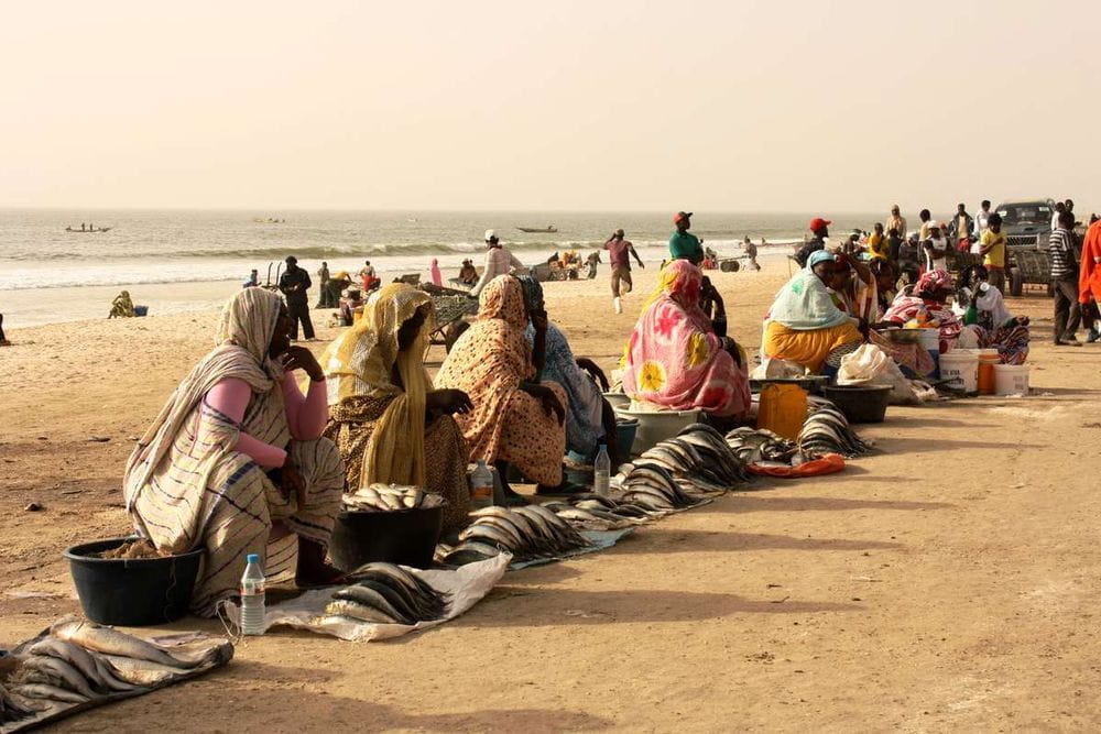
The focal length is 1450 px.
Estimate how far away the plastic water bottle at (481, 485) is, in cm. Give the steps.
Edges: (479, 462), (483, 507)
Actual span ≈ 22.9 cm
Apparent span = sqrt((483 - 479)^2 + (507 - 462)^2) = 45 px
Depth = focal length * actual span / apparent span = 1450 * 22.9 / 45 = 737.9 cm
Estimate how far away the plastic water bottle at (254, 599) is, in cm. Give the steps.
Edges: (253, 553), (252, 635)
Actual span ≈ 29.3 cm
Apparent span = sqrt((253 - 252)^2 + (635 - 553)^2) = 82 px
Depth = focal length * actual span / apparent span = 1450 * 29.3 / 82 = 518.1 cm
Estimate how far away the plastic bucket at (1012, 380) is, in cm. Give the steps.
Edges: (995, 380), (1029, 380)
Actual span ≈ 29.3 cm
Apparent span = 1029 - 995 = 34 px
Depth = focal length * actual span / apparent span = 1450 * 29.3 / 34 = 1249.6 cm
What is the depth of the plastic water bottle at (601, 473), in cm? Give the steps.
Edges: (602, 444), (602, 496)
Actual span ≈ 27.5 cm
Apparent span = 496 - 444 = 52 px
Depth = focal length * actual span / apparent span = 1450 * 27.5 / 52 = 766.8 cm
